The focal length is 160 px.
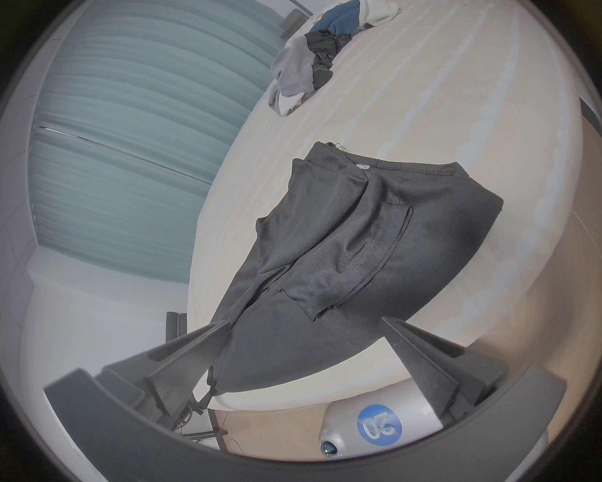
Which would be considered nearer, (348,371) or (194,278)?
(348,371)

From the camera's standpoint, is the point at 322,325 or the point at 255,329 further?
the point at 255,329

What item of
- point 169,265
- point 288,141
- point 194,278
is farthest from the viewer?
point 169,265

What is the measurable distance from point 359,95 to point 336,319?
312mm

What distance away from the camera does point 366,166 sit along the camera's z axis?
16.2 cm

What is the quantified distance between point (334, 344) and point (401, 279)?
8.0 cm

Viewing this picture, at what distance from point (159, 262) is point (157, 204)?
36.43 inches

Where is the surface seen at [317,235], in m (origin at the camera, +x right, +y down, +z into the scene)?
(0.017, -0.006, 0.164)

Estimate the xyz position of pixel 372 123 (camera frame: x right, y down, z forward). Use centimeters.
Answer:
(9.1, -14.9, 16.8)

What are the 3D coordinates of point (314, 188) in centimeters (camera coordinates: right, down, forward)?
(1.7, -6.6, 19.6)

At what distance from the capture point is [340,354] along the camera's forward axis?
12.2 cm

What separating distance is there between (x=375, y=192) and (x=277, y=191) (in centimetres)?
20.5

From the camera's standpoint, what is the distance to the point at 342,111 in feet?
0.706

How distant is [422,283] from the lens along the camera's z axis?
0.091 meters

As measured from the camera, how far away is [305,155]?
0.855ft

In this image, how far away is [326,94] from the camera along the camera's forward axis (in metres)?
0.264

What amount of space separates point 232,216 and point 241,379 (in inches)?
16.88

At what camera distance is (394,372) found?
0.307 feet

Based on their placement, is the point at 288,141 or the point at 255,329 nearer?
the point at 255,329

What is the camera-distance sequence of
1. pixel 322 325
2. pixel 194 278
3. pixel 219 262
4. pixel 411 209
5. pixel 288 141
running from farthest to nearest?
pixel 194 278 > pixel 219 262 > pixel 288 141 > pixel 322 325 > pixel 411 209

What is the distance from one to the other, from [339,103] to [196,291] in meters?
0.908

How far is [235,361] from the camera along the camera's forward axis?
24.5 cm

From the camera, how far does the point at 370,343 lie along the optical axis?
10.8 centimetres
